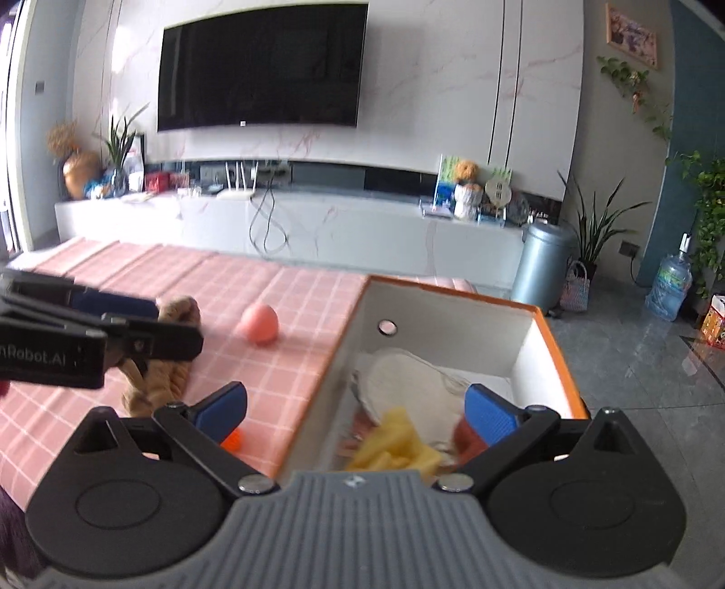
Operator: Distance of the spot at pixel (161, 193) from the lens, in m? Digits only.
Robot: 1.748
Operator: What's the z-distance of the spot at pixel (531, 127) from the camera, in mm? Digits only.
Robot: 1398
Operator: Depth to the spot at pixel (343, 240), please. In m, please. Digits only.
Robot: 1.597
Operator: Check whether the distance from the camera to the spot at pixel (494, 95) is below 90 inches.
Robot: Yes
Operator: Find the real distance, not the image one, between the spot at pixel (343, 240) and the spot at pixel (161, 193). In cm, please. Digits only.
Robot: 120.1
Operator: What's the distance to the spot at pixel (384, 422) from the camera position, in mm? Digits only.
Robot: 267
